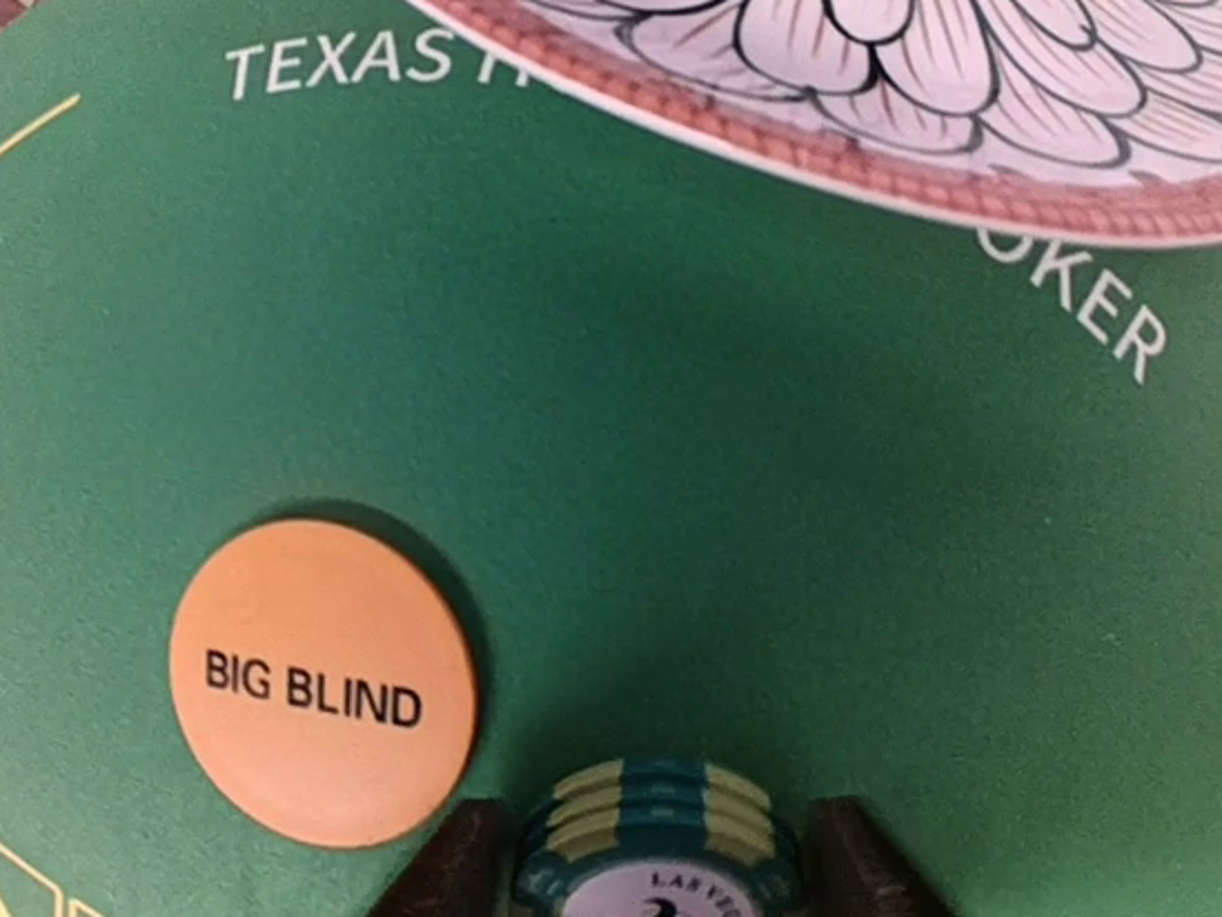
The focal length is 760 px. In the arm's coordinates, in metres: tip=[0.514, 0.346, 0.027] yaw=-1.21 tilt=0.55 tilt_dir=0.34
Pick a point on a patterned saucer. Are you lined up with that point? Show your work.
Patterned saucer: at (1107, 74)
Where the gripper would land: (657, 840)
Offset right in the picture ≈ 0.074 m
Offset up in the picture ≈ 0.110 m
Picture right, in the arm's axes = (cos(yaw), sin(yaw)) = (cos(-1.21), sin(-1.21)) = (0.353, -0.936)
Picture up, in the arm's axes = (-sin(yaw), cos(yaw)) = (0.936, 0.353)
Move = offset right × picture right + offset up × picture up = 0.074 × (0.353, -0.936) + 0.110 × (0.936, 0.353) = (0.129, -0.030) m
Goal = tip + move = (0.514, 0.346) + (0.129, -0.030) = (0.643, 0.316) m
Distance to move = √(0.129² + (-0.030)²) = 0.132 m
Lined up (within 0.02 m)? 0.132 ≥ 0.02, so no
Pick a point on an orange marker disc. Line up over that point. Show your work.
Orange marker disc: at (319, 657)
Where the gripper would land: (657, 840)
Offset right in the picture ≈ -0.047 m
Offset up in the picture ≈ 0.024 m
Picture right, in the arm's axes = (cos(yaw), sin(yaw)) = (cos(-1.21), sin(-1.21)) = (0.353, -0.936)
Picture up, in the arm's axes = (-sin(yaw), cos(yaw)) = (0.936, 0.353)
Move = offset right × picture right + offset up × picture up = -0.047 × (0.353, -0.936) + 0.024 × (0.936, 0.353) = (0.006, 0.052) m
Goal = tip + move = (0.514, 0.346) + (0.006, 0.052) = (0.520, 0.398) m
Distance to move = √(0.006² + 0.052²) = 0.052 m
Lined up to begin with (within 0.02 m)? 0.052 ≥ 0.02, so no
